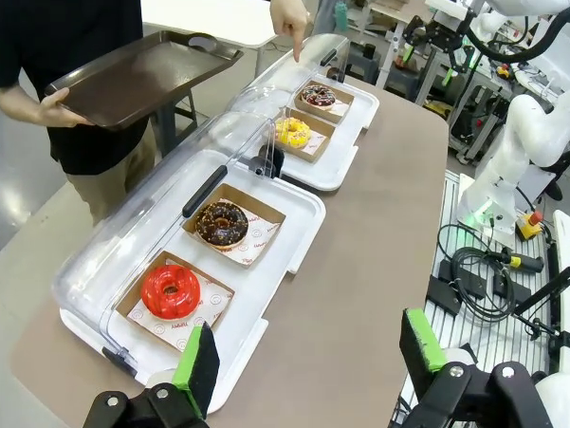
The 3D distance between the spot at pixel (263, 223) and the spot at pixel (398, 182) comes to 35.9 cm.
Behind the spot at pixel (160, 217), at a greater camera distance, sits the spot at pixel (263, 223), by 20.6 cm.
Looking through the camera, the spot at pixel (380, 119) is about 94.7 cm away.
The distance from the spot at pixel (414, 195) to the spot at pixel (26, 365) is 86.5 cm.
